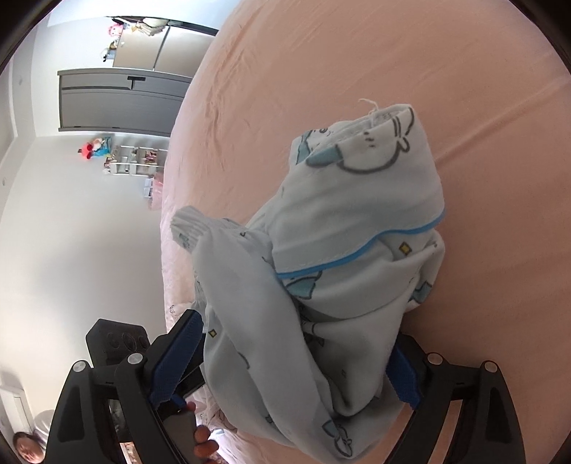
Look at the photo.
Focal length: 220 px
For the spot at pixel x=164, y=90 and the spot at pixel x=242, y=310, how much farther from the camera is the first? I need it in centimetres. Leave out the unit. 166.3
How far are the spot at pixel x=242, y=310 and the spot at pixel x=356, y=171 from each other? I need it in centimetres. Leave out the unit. 6.7
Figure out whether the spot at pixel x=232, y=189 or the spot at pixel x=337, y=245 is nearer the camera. spot at pixel x=337, y=245
